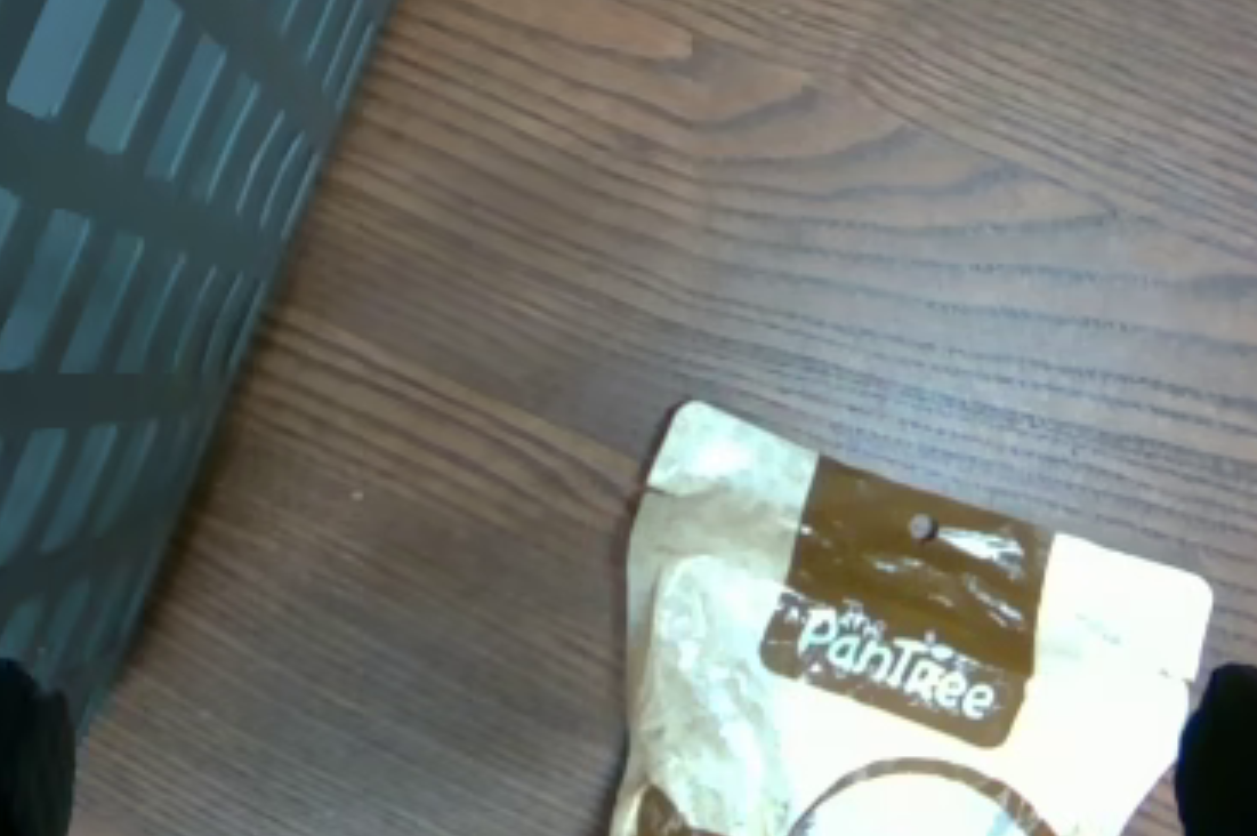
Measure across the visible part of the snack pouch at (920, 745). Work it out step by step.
Physical size: about 14.5 cm
Edge pixels: (628, 672), (1140, 800)
Apparent size = sqrt((1140 - 628)^2 + (800 - 672)^2) = 528 px
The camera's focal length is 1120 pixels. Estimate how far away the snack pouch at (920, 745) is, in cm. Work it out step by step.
Depth = focal length * physical size / apparent size = 1120 * 14.5 / 528 = 30.8 cm
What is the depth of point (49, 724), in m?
0.096
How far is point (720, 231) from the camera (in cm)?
33.1
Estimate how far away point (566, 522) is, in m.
0.326
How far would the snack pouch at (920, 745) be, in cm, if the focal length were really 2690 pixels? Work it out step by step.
Depth = focal length * physical size / apparent size = 2690 * 14.5 / 528 = 73.9 cm
